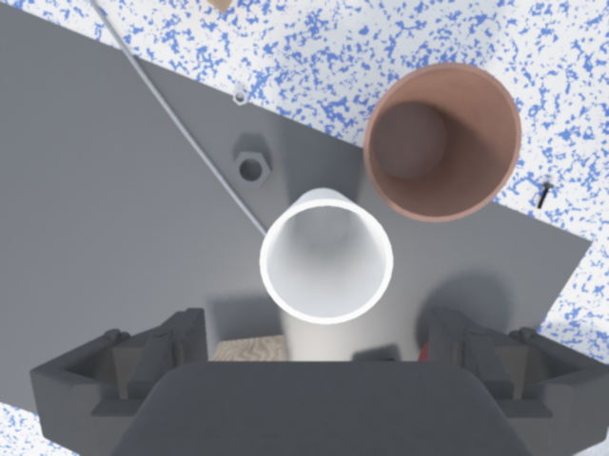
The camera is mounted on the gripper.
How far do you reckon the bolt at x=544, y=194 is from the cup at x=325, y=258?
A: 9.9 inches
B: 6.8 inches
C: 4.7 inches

B

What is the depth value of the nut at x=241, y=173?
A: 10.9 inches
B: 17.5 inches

A

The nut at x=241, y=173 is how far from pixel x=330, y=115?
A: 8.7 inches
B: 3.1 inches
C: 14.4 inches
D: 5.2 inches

B

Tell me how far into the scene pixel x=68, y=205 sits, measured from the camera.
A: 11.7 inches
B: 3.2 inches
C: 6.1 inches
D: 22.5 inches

A

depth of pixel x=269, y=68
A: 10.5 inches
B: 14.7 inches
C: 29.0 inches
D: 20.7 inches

A

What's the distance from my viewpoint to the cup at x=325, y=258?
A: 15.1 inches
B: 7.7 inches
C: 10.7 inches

C

